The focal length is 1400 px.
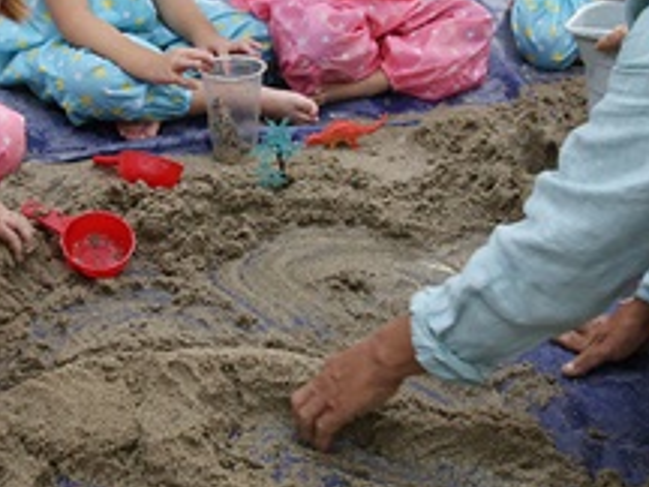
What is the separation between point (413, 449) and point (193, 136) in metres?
0.98

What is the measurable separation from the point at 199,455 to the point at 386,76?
128 centimetres

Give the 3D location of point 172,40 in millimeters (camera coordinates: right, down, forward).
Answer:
(-296, -395, 2706)

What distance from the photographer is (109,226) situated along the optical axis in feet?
6.88

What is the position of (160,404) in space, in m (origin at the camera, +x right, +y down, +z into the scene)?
(-0.20, 0.20, 1.74)

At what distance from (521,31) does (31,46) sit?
1043 millimetres

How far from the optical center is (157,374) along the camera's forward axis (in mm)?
1792

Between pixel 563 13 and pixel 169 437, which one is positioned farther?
pixel 563 13

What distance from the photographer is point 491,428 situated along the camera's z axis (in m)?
1.77

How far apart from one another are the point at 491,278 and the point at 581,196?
129 millimetres

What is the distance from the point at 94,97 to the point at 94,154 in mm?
106

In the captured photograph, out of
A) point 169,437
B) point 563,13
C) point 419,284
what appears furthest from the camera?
point 563,13

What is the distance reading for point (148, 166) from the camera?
2328 mm

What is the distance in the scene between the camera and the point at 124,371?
1795 millimetres

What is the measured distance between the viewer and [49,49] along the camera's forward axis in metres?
2.55

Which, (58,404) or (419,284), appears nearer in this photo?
(58,404)

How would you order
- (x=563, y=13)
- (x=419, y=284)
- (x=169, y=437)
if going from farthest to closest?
1. (x=563, y=13)
2. (x=419, y=284)
3. (x=169, y=437)

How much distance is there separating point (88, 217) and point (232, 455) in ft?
1.86

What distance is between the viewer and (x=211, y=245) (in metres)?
2.13

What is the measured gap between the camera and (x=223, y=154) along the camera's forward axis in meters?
2.45

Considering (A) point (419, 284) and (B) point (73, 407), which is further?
(A) point (419, 284)

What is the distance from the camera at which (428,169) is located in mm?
2488

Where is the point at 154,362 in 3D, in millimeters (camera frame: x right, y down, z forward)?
(-219, 152, 1812)
